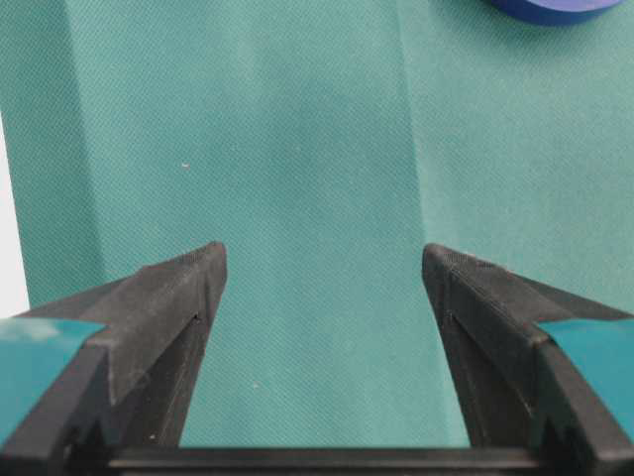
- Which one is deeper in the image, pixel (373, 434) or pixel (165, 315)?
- pixel (373, 434)
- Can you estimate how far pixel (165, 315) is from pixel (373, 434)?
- 14.1 centimeters
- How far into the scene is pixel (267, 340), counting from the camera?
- 23.8 centimeters
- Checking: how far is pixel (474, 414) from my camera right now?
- 12.6 centimeters
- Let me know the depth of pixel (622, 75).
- 23.5 centimeters
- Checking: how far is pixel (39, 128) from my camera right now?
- 23.7 centimeters
